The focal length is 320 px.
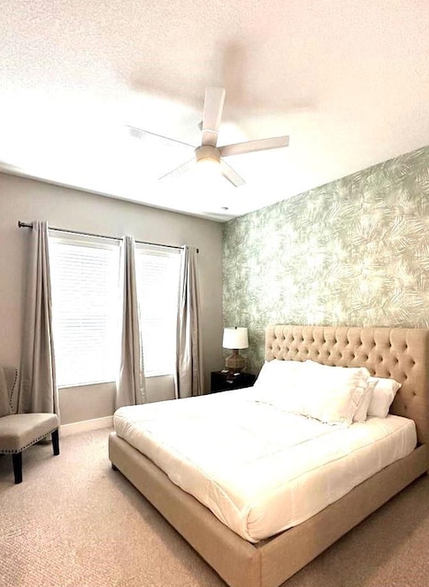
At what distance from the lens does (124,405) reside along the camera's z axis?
3882 mm

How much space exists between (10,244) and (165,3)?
9.36ft

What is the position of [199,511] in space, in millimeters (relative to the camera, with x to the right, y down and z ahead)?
(-79, 1199, 1630)

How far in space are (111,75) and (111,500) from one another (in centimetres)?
290

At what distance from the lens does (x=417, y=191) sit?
9.12 feet

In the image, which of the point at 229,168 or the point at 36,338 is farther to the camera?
the point at 36,338

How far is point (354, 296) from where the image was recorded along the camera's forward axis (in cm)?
319

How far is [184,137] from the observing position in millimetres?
2726

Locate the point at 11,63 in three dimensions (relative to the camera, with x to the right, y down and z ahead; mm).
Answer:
(-1159, -1303, 2043)

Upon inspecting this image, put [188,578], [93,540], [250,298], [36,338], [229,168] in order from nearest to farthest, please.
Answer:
[188,578], [93,540], [229,168], [36,338], [250,298]

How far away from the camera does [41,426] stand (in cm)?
290

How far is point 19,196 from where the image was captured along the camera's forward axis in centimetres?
364

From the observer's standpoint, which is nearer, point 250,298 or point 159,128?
point 159,128

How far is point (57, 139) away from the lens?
9.41ft

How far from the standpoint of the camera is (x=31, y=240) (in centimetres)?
363

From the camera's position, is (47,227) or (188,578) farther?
(47,227)

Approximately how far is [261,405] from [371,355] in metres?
1.16

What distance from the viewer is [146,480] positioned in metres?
2.12

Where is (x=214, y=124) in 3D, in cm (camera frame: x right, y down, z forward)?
(1, -101, 204)

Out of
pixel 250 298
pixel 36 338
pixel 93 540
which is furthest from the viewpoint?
pixel 250 298

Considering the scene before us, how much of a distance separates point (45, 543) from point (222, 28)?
3.08 meters

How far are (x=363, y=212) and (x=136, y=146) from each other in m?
2.23

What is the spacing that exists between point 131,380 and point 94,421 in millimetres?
666
